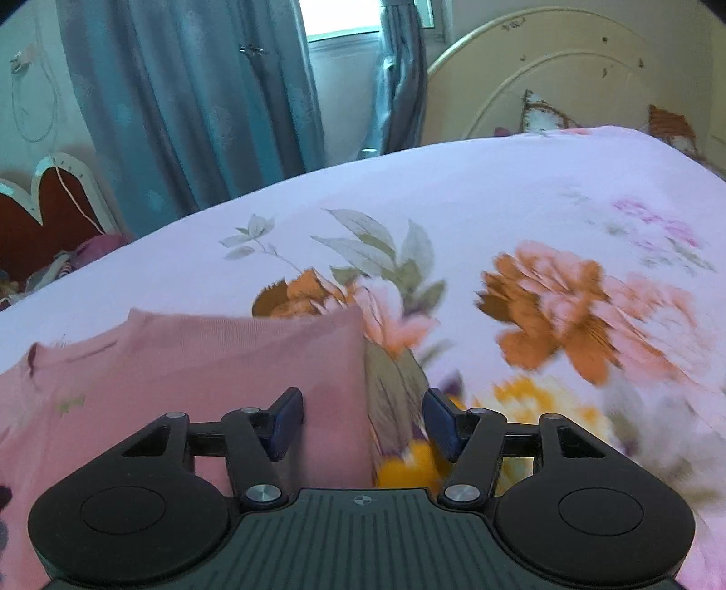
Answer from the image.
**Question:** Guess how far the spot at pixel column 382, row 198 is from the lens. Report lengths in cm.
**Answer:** Looks like 29.5 centimetres.

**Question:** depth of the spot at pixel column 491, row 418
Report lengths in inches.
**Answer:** That's 3.5 inches.

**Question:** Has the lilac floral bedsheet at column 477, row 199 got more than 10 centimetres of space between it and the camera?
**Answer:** Yes

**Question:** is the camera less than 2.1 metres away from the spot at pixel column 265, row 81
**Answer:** Yes

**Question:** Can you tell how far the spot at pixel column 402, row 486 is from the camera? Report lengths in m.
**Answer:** Its depth is about 0.131 metres.

